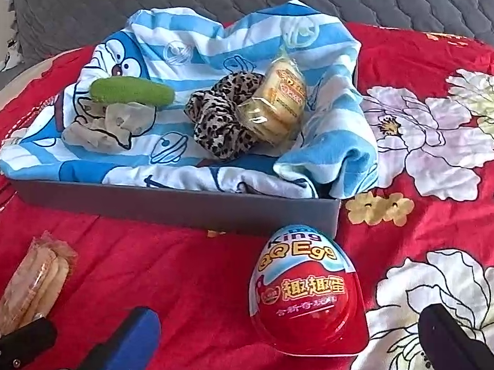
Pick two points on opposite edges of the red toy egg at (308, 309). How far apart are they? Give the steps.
Physical span: about 6.0 cm
Endpoints: (308, 227), (308, 357)
Span in pixels = 357 - 227 = 130 px
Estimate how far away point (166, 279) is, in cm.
17.4
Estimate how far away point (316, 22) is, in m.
0.26
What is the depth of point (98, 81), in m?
0.22
